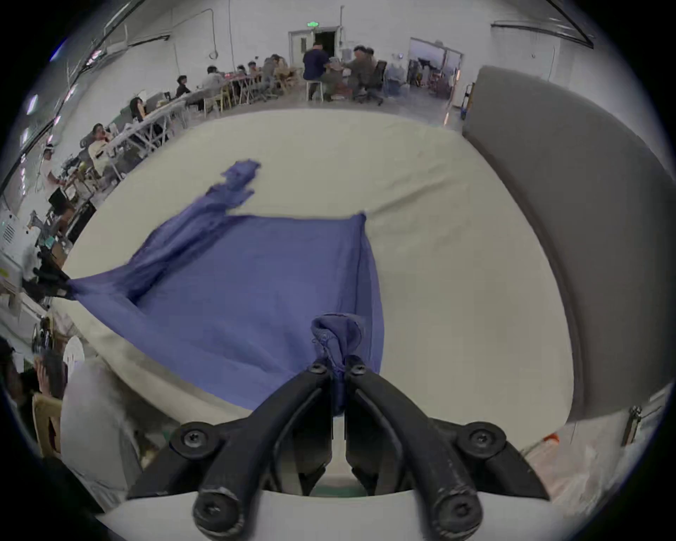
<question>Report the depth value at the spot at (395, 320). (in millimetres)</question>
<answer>Depth: 288 millimetres.</answer>
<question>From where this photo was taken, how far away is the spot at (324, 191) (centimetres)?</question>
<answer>Around 45.0 centimetres.</answer>
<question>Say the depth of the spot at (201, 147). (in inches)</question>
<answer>26.6 inches from the camera.</answer>
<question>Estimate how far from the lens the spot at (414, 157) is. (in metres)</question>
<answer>Roughly 0.585 metres from the viewpoint.</answer>
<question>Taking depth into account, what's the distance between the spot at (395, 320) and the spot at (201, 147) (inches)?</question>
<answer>About 41.3 inches.</answer>
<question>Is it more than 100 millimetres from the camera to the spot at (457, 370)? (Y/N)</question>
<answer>Y</answer>
